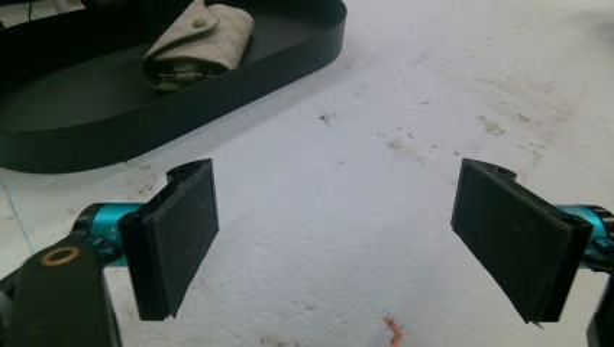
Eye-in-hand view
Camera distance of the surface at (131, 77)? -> About 24.0 centimeters.
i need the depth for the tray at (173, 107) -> About 18.2 centimeters.
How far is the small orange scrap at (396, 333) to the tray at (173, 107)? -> About 16.3 centimeters.
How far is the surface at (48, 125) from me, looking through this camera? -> About 20.0 centimeters.
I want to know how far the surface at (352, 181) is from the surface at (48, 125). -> About 19.6 centimeters.
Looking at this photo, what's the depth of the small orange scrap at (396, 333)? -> About 12.4 centimeters.
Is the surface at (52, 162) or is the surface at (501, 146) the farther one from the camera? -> The surface at (501, 146).
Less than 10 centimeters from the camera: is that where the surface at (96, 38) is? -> No.
